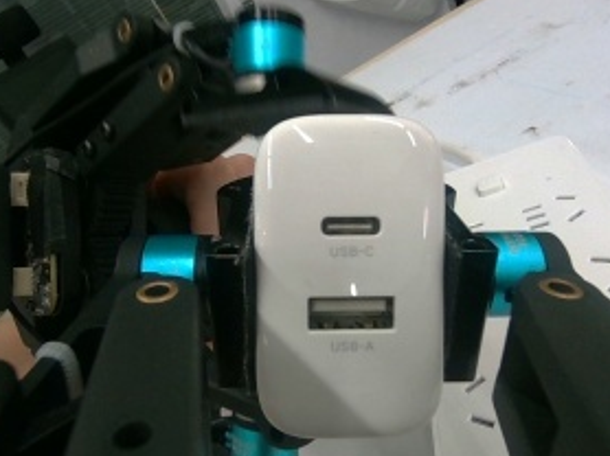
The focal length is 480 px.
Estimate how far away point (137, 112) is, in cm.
11.3
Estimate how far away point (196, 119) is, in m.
0.108
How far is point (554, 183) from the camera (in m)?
0.216
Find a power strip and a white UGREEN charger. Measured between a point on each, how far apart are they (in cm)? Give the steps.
Power strip: pixel (532, 189), depth ≈ 22.0 cm
White UGREEN charger: pixel (347, 194), depth ≈ 8.9 cm
Difference in the image plane ≈ 10.1 cm
Depth difference = 22.0 - 8.9 = 13.1 cm
Total distance = √(difference in the image plane² + depth difference²) = √(10.1² + 13.1²) = 16.5 cm
